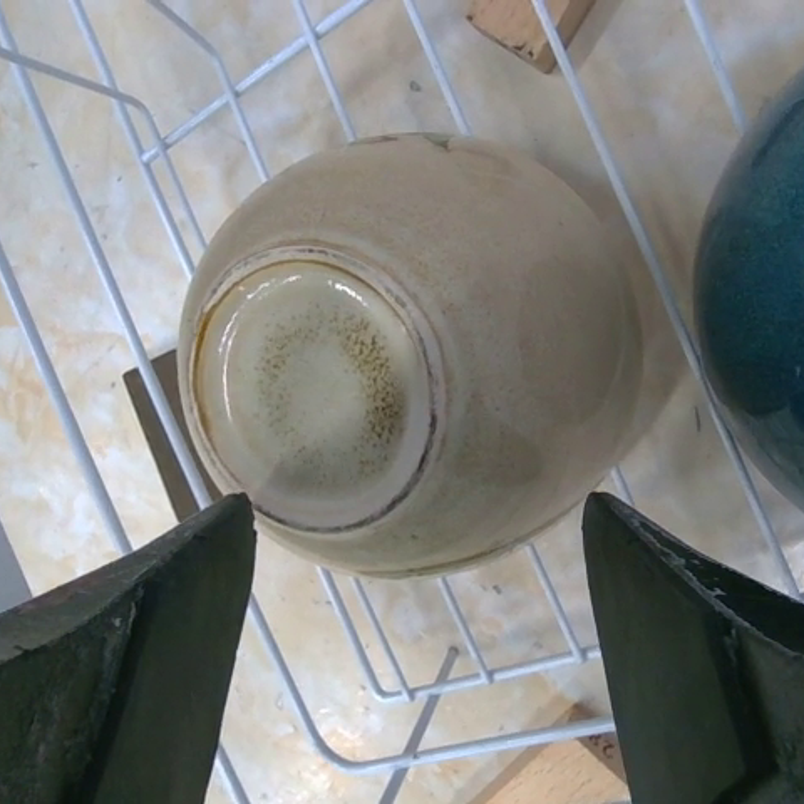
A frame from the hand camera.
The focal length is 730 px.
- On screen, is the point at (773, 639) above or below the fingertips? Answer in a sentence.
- In the photo, the point at (773, 639) is below the fingertips.
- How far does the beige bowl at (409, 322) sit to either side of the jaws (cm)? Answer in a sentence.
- To be in line with the beige bowl at (409, 322), the fingertips should slide 0.1 centimetres to the left.
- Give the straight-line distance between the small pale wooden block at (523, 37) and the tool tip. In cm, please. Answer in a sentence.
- Right now, the small pale wooden block at (523, 37) is 13.0 centimetres from the gripper tips.
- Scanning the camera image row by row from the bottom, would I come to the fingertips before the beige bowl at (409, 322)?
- Yes.
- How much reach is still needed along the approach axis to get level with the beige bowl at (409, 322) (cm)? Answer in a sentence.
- To be level with the beige bowl at (409, 322), the gripper must still advance 1.7 centimetres.
